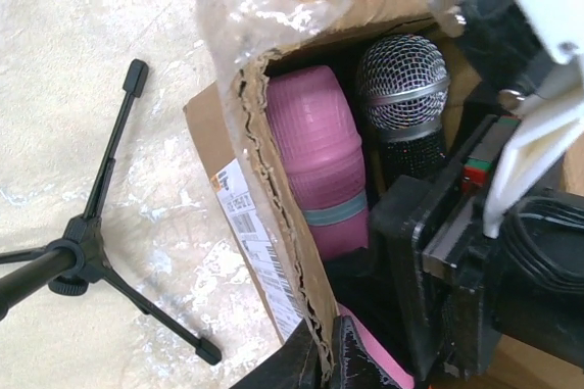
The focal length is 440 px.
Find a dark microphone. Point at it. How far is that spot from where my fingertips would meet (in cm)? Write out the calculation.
Where the fingertips would meet: pixel (331, 320), depth ≈ 14.8 cm
Dark microphone: pixel (403, 81), depth ≈ 21.6 cm
Ahead = object depth - fingertip depth = 21.6 - 14.8 = 6.8 cm
Right of the fingertips ≈ 3.2 cm
Down from the fingertips ≈ -10.6 cm
Total distance = √(ahead² + right² + down²) = √(6.8² + 3.2² + (-10.6)²) = 13.0 cm
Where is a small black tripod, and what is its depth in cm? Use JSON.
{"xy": [69, 265], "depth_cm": 25.8}
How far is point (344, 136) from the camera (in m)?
0.202
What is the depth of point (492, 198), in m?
0.126
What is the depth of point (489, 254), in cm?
12.6
